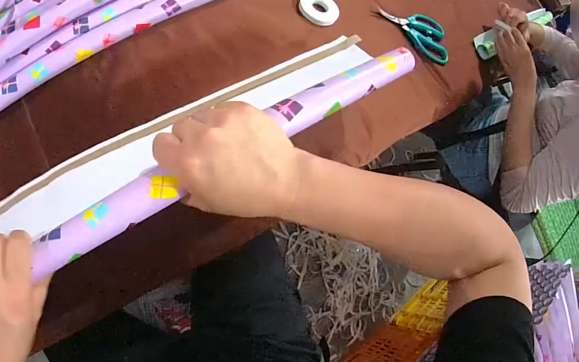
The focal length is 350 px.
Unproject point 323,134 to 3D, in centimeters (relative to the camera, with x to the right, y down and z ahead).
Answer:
(4.3, -5.5, 41.7)

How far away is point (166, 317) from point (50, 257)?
15.15 inches

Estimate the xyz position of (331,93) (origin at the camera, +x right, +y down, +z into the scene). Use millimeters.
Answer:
(41, -79, 310)

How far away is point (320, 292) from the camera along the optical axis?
117.2 cm

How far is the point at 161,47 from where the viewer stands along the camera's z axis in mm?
378

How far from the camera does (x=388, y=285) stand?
127.3 cm

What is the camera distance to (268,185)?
0.243 m

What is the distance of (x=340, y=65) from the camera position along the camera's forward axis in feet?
1.328

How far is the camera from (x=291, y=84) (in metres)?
0.378

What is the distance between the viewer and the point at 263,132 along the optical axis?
25.3 centimetres

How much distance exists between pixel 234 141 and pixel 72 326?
0.924 feet

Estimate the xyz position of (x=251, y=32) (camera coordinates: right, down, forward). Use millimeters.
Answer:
(-40, -193, 420)

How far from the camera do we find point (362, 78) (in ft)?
1.075

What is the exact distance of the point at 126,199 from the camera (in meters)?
0.230
